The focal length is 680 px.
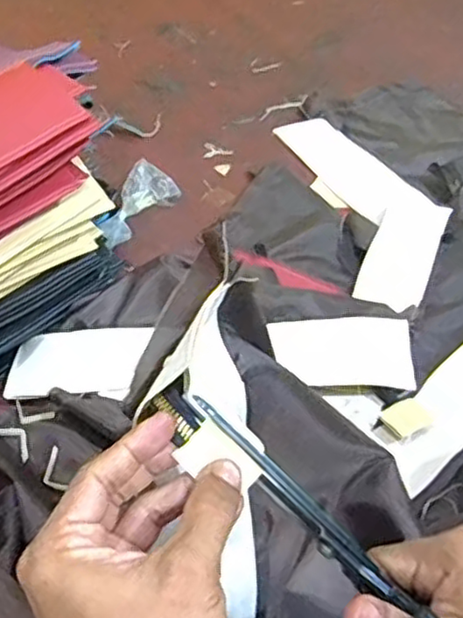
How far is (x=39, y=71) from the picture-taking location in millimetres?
656

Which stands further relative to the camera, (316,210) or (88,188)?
(316,210)

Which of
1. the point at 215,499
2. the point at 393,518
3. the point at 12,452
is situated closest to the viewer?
the point at 215,499

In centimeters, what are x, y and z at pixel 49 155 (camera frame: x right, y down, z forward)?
(-17.0, -14.3, 62.3)

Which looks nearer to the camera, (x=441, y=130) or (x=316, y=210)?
(x=316, y=210)

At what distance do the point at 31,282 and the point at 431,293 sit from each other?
1.417 feet

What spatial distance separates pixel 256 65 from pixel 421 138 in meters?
0.32

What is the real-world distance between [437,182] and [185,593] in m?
0.80

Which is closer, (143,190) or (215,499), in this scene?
(215,499)

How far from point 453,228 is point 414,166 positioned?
20.1cm

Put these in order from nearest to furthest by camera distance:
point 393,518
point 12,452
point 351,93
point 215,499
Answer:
point 215,499, point 393,518, point 12,452, point 351,93

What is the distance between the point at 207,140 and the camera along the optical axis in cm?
103.0

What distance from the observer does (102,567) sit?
250 mm

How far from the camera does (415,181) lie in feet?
3.10

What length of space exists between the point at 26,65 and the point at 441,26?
96.9cm

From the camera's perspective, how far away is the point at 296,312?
70.8 centimetres

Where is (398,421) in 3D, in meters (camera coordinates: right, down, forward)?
(0.152, 0.103, 0.632)

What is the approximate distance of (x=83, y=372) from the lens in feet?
3.10

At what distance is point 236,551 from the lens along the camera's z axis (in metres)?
0.42

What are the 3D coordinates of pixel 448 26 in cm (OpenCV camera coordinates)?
(42.0, -54.9, 134.2)

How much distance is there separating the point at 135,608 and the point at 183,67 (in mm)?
1066

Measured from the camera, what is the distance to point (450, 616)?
0.31 metres

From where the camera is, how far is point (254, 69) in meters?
1.18
